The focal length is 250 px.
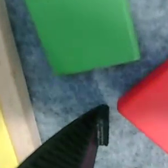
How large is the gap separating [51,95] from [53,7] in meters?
0.044

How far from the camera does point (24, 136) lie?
4.86 inches

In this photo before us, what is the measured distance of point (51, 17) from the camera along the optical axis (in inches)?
3.62

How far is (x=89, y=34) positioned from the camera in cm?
9.2

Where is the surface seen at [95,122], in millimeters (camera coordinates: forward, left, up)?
(109, -5, -16)

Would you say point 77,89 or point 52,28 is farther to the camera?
point 77,89

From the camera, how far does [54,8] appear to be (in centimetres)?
9.0

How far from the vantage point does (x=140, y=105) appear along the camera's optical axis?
104 mm

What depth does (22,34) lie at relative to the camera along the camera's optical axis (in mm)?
108

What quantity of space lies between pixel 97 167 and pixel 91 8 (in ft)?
0.283

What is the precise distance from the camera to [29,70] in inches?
4.55

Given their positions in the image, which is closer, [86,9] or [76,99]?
[86,9]

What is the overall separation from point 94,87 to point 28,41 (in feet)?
0.111

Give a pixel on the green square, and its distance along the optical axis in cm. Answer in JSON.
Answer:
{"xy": [82, 17], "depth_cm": 9.0}

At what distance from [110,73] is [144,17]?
0.029 metres

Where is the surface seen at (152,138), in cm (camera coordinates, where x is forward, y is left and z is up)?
(11.2, -3.0, -2.4)

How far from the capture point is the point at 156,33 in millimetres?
97
